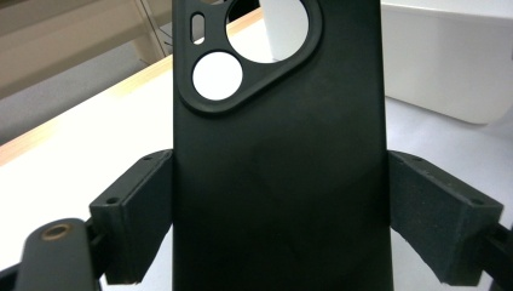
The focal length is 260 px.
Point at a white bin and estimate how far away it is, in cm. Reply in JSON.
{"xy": [448, 38], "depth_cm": 20.2}
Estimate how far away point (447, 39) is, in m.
0.203
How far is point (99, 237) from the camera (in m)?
0.063
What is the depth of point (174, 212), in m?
0.090
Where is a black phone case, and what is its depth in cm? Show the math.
Position in the image: (282, 227)
Edge pixels: (174, 145), (385, 145)
Apparent size = 385 - 174 = 211 px
Actual size: about 6.9 cm
Distance = focal length * actual size / apparent size = 260 * 6.9 / 211 = 8.5 cm
